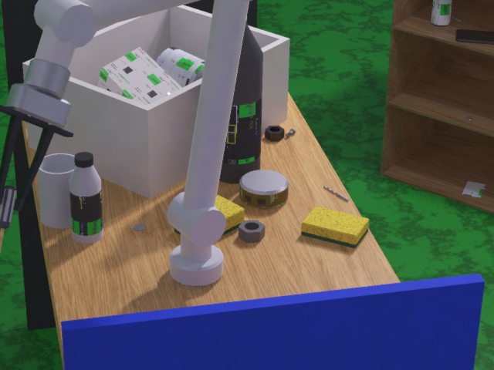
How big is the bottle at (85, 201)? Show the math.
True span ≈ 15.4 cm
Opposite edges: (83, 152), (87, 243)
Span in pixels = √((87 − 83)² + (243 − 152)²) = 91 px
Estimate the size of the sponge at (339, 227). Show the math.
True span ≈ 10.3 cm
Opposite edges: (304, 219), (365, 234)
Span in pixels = √((365 − 304)² + (234 − 219)²) = 63 px
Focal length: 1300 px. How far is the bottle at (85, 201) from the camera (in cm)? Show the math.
Distance = focal length × true span / span in pixels = 1300 × 15.4 / 91 = 220.0 cm
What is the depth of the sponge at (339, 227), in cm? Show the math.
Distance = focal length × true span / span in pixels = 1300 × 10.3 / 63 = 212.5 cm
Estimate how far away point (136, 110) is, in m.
2.195
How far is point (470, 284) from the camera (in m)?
1.725
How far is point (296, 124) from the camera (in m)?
2.519
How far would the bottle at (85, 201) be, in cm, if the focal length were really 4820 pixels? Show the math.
Distance = focal length × true span / span in pixels = 4820 × 15.4 / 91 = 815.7 cm
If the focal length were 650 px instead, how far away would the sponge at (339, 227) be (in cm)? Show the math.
Distance = focal length × true span / span in pixels = 650 × 10.3 / 63 = 106.3 cm
